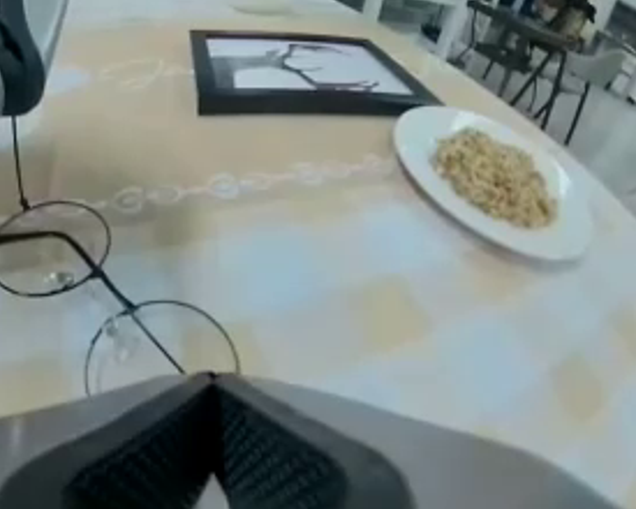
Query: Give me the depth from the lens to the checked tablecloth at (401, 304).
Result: 0.161 meters, roughly.
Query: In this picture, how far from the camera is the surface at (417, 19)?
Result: Depth: 2.756 meters.
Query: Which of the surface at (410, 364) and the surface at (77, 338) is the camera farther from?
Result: It would be the surface at (410, 364).
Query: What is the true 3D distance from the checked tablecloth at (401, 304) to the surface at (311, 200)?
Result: About 0.071 meters, straight-line.
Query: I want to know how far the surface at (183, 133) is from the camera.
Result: The camera is 0.201 meters from the surface at (183, 133).
